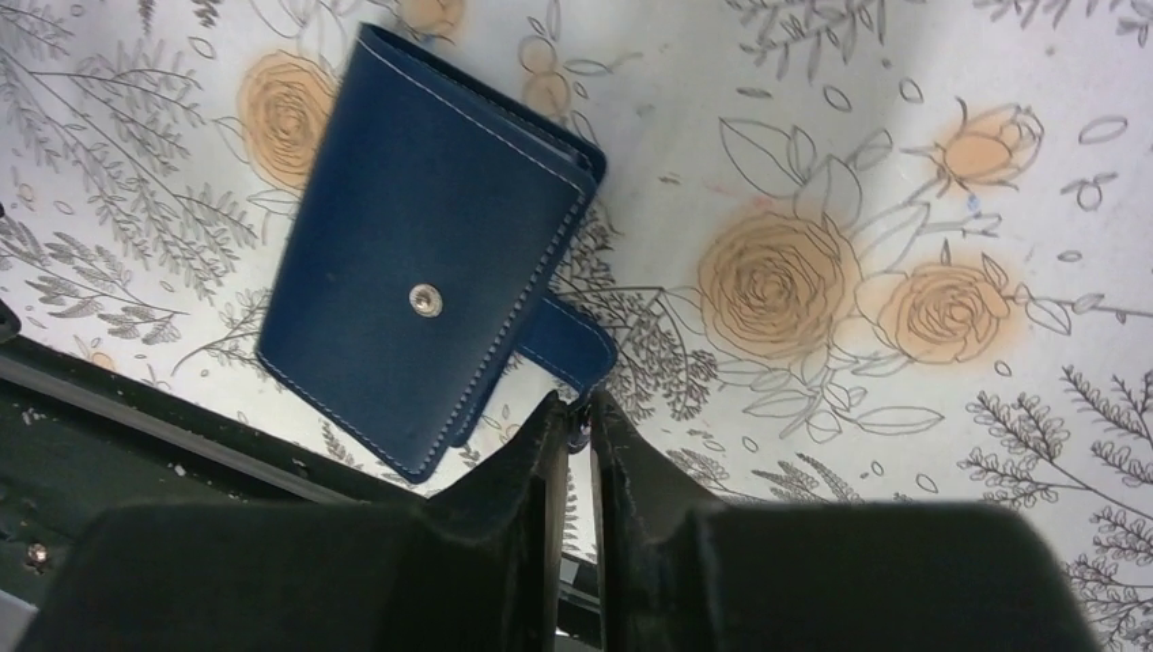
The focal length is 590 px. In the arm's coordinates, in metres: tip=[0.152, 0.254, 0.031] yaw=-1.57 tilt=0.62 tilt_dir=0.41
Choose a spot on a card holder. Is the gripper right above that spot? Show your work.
Card holder: pixel (454, 182)
Where the gripper would land: (602, 371)
Gap right in the image: about -0.033 m
Gap up in the image: about 0.054 m
Image right, in the arm's axes = (cos(yaw), sin(yaw)) = (cos(-1.57), sin(-1.57)) = (0.001, -1.000)
Image up, in the arm's axes = (-sin(yaw), cos(yaw)) = (1.000, 0.001)
Move = gap right * image right + gap up * image up = -0.033 * (0.001, -1.000) + 0.054 * (1.000, 0.001) = (0.054, 0.033) m
Target = tip + move = (0.152, 0.254) + (0.054, 0.033) = (0.206, 0.287) m
Distance to move = sqrt(0.054^2 + 0.033^2) = 0.063 m
Lined up (within 0.02 m)? 0.063 >= 0.02, so no
